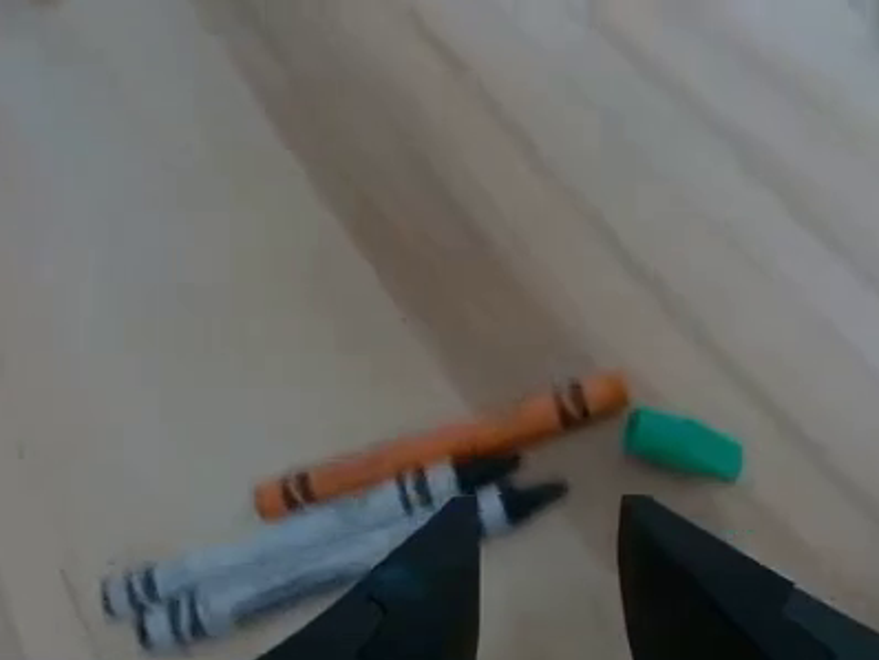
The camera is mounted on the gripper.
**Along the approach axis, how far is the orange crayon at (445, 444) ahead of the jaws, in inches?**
Approx. 1.8 in.

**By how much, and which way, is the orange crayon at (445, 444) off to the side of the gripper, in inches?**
0.8 in left to line up with the orange crayon at (445, 444).

